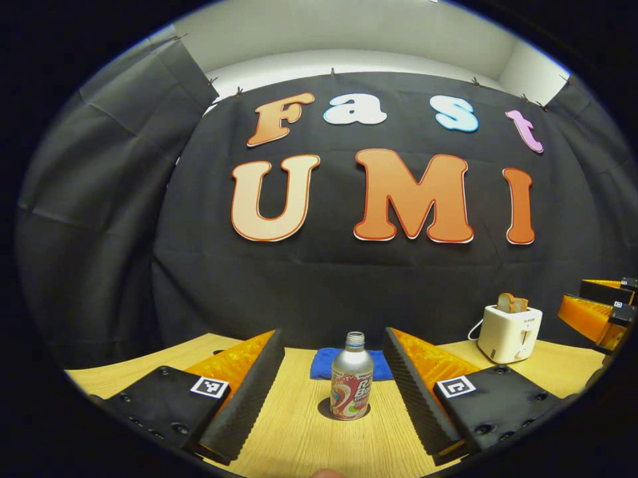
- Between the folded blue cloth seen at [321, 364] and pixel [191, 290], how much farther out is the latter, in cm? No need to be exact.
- 20 centimeters
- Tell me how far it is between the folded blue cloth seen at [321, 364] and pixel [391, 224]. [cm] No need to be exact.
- 43 centimeters
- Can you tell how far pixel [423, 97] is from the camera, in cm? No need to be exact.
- 58 centimeters
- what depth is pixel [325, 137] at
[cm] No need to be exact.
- 61 centimeters
